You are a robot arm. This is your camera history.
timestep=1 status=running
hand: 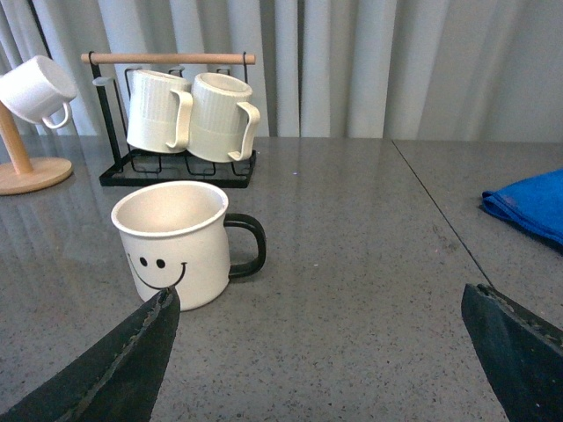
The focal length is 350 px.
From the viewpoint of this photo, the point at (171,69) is 50.6cm away.
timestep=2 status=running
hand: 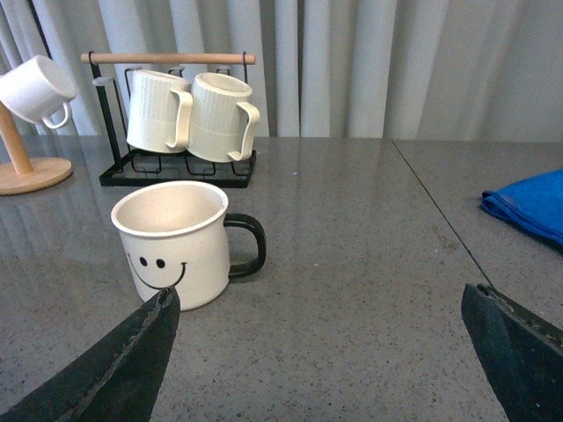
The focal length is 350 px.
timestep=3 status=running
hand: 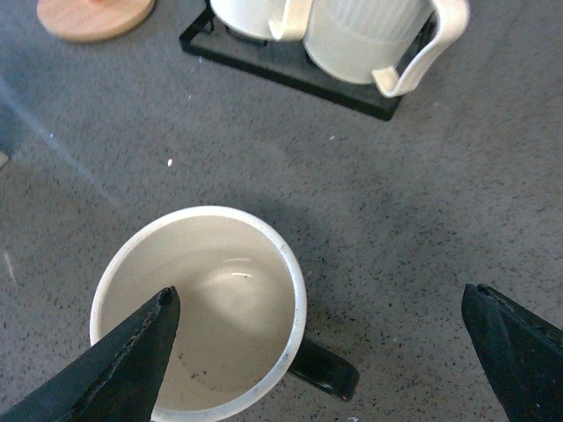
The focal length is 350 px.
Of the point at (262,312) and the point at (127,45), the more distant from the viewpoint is the point at (127,45).
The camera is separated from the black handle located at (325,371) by 16.1cm.
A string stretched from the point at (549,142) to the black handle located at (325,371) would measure 28.1cm.
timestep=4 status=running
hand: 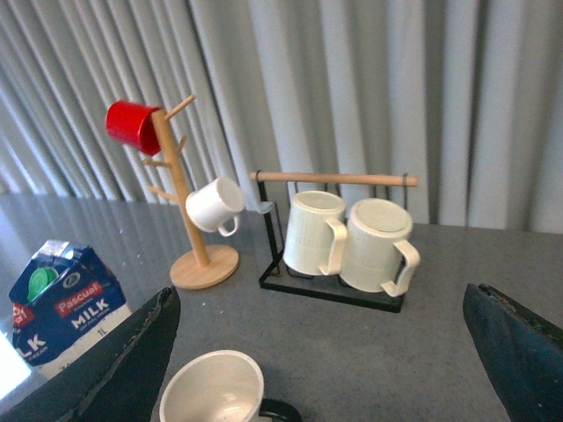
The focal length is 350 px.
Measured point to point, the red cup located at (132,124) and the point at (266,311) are 34.2cm apart.
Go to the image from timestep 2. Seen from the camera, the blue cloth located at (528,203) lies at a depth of 42.5cm.
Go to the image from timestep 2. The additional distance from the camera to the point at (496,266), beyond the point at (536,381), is 28.5cm.
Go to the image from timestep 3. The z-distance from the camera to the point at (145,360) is 8.1cm.
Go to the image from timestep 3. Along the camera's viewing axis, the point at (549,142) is 29.5cm out.
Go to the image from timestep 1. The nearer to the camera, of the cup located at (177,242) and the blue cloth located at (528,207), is the cup.
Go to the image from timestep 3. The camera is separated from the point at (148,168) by 30.1cm.
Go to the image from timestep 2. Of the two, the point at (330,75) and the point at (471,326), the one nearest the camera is the point at (471,326).
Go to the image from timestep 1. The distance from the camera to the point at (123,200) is 30.6cm.
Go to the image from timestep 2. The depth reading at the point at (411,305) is 31.1cm.
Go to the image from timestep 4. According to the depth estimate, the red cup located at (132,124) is 51.6cm from the camera.
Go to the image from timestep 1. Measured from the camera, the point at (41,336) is 27.9cm away.
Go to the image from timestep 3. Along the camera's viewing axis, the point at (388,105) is 31.3cm out.
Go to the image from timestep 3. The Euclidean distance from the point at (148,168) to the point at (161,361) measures 24.1cm.
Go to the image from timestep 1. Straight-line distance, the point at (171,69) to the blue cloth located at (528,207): 50.9cm.
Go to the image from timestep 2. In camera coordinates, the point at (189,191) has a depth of 33.5cm.
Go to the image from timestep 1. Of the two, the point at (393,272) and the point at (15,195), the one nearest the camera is the point at (393,272).
